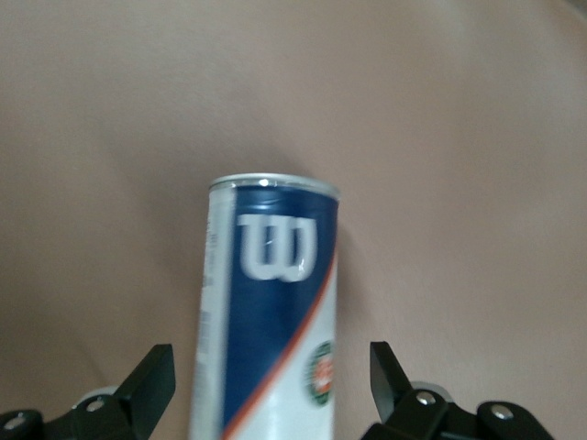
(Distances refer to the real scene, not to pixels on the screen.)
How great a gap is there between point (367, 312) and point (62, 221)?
0.225 meters

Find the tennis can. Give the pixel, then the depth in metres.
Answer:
(276,313), 0.152 metres

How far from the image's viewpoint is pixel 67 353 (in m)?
0.243

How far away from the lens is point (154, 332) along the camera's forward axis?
241mm

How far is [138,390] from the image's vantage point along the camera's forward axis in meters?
0.116

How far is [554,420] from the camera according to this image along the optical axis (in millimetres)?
220

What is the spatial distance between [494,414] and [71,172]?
28.7cm

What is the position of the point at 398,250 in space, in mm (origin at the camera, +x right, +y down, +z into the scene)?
(69, 20, 238)

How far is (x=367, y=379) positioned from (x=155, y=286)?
0.156 metres

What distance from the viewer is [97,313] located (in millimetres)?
245

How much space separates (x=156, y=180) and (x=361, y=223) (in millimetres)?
149

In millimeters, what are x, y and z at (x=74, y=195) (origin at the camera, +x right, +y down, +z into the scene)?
(-161, -19, 256)

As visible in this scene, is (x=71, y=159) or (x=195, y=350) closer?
(x=195, y=350)

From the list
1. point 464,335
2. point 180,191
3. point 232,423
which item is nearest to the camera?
point 232,423

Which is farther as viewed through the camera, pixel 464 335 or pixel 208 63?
pixel 208 63

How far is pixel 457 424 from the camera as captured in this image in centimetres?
10.0

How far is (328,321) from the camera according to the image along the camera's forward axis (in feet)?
0.543

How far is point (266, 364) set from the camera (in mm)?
150
